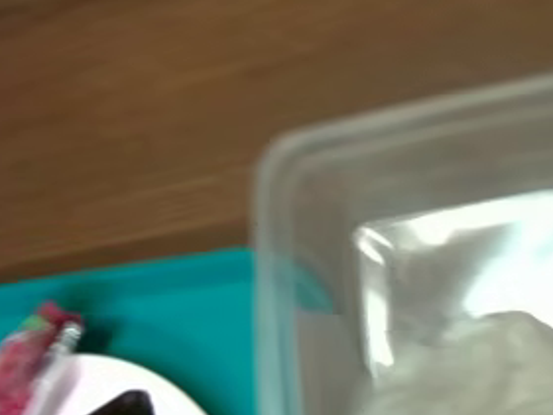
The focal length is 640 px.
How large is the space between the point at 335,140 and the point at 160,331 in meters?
0.163

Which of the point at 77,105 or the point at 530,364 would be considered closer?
the point at 530,364

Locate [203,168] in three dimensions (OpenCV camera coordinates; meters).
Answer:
(-0.037, -0.021, 0.354)

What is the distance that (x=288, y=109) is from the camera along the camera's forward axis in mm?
346

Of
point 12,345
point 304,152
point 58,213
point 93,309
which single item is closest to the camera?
point 304,152

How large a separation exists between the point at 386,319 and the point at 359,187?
2.47 inches

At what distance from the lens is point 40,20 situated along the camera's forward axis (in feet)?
1.368

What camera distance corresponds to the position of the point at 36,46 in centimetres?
41.3

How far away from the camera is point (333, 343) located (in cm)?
26.1

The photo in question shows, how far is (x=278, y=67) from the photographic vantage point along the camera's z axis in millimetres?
354

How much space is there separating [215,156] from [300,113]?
2.02 inches

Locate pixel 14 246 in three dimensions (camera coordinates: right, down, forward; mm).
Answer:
(-141, 21, 381)

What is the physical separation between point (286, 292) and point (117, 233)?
169mm

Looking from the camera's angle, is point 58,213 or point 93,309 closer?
point 93,309

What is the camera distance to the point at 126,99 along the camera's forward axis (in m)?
0.382

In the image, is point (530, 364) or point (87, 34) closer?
point (530, 364)

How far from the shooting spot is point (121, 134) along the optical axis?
37.7 cm

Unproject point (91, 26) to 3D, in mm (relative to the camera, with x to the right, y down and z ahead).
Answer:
(-108, -108, 403)

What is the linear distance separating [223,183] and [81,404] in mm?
126

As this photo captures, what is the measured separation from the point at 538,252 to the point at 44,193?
10.63 inches

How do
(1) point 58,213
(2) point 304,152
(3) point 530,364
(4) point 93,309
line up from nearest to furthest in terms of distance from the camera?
(2) point 304,152, (3) point 530,364, (4) point 93,309, (1) point 58,213

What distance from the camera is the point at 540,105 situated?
206 millimetres

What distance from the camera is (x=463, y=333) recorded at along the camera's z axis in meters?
0.282
